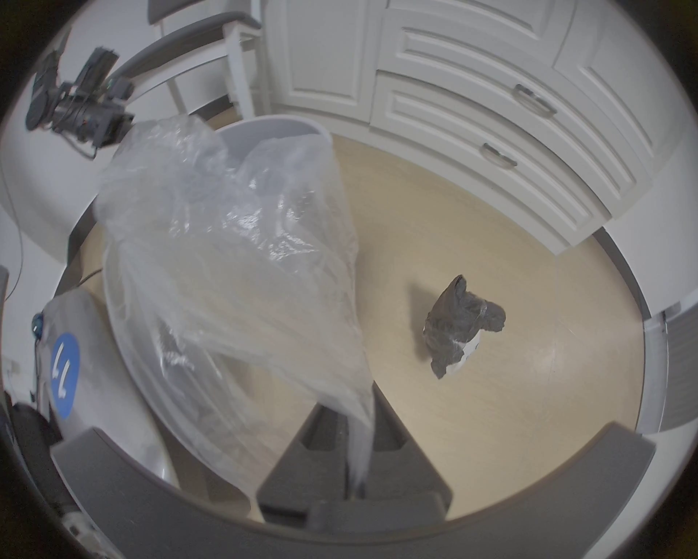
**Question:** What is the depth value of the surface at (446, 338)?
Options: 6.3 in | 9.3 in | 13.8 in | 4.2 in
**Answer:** 9.3 in

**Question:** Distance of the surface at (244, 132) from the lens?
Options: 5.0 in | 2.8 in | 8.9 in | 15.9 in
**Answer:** 8.9 in

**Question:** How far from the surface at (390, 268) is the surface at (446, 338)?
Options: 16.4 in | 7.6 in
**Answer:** 7.6 in

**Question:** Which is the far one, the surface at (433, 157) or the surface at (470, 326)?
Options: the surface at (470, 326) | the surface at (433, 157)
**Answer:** the surface at (433, 157)

